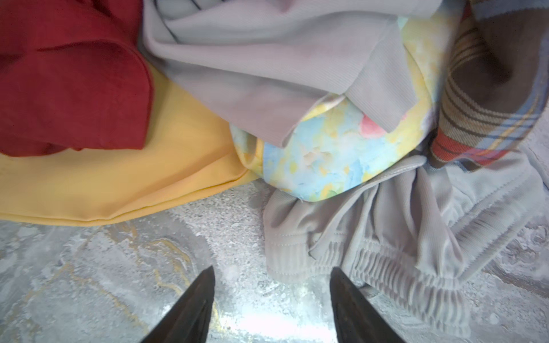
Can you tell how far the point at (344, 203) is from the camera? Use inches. The depth is 5.8 inches.
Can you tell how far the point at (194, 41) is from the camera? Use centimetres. Around 12.6 centimetres.
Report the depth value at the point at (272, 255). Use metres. About 0.137 metres from the camera.
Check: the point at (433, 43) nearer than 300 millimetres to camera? Yes
